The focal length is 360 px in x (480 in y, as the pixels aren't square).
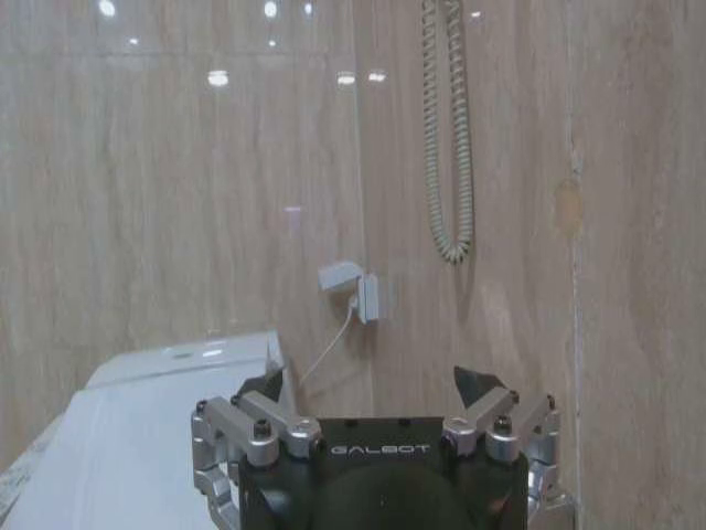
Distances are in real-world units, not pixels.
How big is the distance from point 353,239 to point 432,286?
1.709 ft

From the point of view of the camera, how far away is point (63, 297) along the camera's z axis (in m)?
0.929

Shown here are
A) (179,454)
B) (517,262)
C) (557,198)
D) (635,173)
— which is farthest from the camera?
(179,454)

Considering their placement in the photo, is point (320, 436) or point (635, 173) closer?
point (320, 436)

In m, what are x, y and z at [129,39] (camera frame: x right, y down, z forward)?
(-0.626, -0.479, 0.964)

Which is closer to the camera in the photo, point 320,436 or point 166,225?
point 320,436

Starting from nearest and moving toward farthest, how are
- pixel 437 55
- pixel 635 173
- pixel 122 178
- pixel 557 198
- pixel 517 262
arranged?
pixel 635 173 → pixel 557 198 → pixel 517 262 → pixel 437 55 → pixel 122 178

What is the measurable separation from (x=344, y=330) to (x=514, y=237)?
0.741 metres

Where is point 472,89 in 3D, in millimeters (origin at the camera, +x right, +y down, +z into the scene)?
(139, -163, 423)

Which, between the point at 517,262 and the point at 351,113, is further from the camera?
the point at 351,113

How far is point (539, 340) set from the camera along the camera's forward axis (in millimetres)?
325

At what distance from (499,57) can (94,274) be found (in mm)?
1043

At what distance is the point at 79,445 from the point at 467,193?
0.752 metres

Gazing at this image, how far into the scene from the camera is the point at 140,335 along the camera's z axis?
0.958 meters

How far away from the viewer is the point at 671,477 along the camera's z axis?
21.3cm

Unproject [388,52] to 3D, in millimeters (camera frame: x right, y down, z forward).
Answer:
(68, -349, 752)

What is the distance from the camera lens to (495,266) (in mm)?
392

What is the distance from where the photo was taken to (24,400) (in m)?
0.909

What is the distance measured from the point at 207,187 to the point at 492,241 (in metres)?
0.839

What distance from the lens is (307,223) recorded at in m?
1.038

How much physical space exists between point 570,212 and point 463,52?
0.757 ft

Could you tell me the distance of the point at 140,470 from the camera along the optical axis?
1.985ft

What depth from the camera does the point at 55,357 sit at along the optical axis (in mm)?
923
